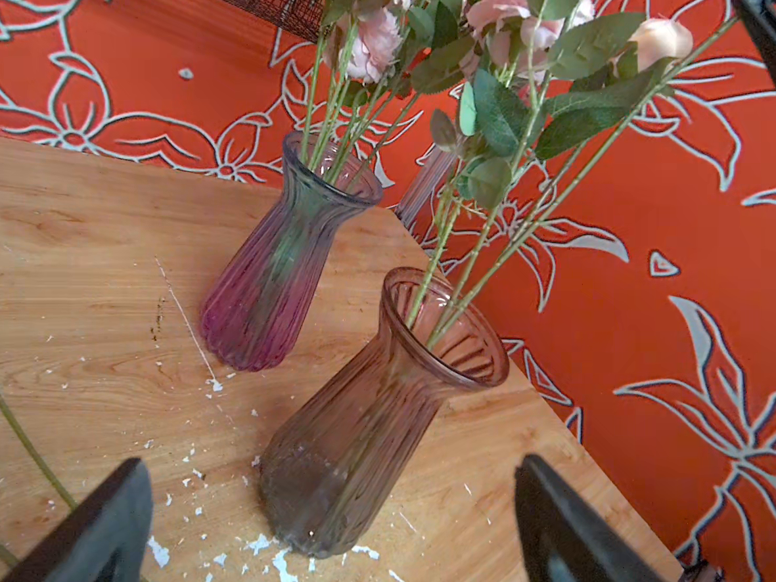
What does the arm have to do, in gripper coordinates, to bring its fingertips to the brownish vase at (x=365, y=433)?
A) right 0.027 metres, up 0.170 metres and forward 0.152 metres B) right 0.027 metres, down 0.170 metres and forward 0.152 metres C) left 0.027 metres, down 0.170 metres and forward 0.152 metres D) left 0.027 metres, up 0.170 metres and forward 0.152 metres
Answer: B) right 0.027 metres, down 0.170 metres and forward 0.152 metres
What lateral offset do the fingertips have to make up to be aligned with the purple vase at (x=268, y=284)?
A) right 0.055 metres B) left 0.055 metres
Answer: B) left 0.055 metres
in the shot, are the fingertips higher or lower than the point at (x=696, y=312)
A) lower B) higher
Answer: A) lower
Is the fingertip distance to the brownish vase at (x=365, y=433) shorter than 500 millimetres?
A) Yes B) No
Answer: A) Yes
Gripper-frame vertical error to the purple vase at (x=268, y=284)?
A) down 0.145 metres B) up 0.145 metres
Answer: A) down 0.145 metres
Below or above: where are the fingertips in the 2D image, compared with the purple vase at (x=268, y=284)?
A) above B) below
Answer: B) below
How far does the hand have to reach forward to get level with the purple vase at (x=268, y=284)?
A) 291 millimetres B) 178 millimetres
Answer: A) 291 millimetres
